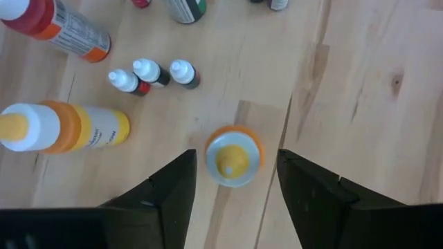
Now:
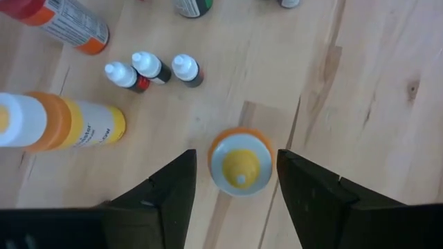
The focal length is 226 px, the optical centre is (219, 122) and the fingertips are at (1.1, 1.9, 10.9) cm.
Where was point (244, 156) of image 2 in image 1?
[233, 151]
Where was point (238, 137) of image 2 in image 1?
[229, 135]
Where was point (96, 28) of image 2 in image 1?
[98, 37]
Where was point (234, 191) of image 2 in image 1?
[228, 181]
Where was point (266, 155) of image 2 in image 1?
[254, 149]
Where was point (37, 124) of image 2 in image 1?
[52, 130]
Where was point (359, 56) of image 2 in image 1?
[346, 54]
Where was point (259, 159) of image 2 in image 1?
[247, 152]
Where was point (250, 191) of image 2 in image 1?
[241, 181]
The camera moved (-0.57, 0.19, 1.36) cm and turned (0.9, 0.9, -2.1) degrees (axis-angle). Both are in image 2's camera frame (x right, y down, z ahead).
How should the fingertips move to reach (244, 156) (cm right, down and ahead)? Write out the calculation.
Same point in image 1: (233, 151)
Lens distortion: small
With the camera's turn undone = (233, 151) rotated by (-0.9, -0.9, 2.1) degrees = (228, 155)
Parallax in x = 228 - 244 = -16 px
Pixels from centre = 228 - 219 = 9 px
Depth = (focal length * move right - pixels from centre * move ahead) / parallax = (226 * (-0.57) - 9 * 1.36) / (-16) = (-128.82 - 12.24) / (-16) = -141.06 / (-16) = 8.8 cm
Right of the camera = (x - centre x) * depth / focal length = (244 - 219) * 8.8 / 226 = 1.0 cm
Down from the camera = (y - centre y) * depth / focal length = (156 - 122) * 8.8 / 226 = 1.3 cm
Offset = (right, down, depth) - fingertips = (1.0, 1.3, 8.8) - (1.1, 1.9, 10.9) = (-0.1, -0.6, -2.1) cm
If I closed now, would that point be between the fingertips? maybe
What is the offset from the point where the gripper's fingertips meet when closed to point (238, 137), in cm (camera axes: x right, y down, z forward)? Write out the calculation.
Same point in image 1: (229, 135)
Lens distortion: small
With the camera's turn undone = (229, 135) rotated by (-0.9, -0.9, 2.1) degrees = (225, 139)
Parallax in x = 225 - 238 = -13 px
Pixels from centre = 225 - 219 = 6 px
Depth = (focal length * move right - pixels from centre * move ahead) / parallax = (226 * (-0.57) - 6 * 1.36) / (-13) = (-128.82 - 8.16) / (-13) = -136.98 / (-13) = 10.5 cm
Right of the camera = (x - centre x) * depth / focal length = (238 - 219) * 10.5 / 226 = 0.9 cm
Down from the camera = (y - centre y) * depth / focal length = (137 - 122) * 10.5 / 226 = 0.7 cm
Offset = (right, down, depth) - fingertips = (0.9, 0.7, 10.5) - (1.1, 1.9, 10.9) = (-0.2, -1.2, -0.4) cm
If I closed now, would that point be between the fingertips? maybe
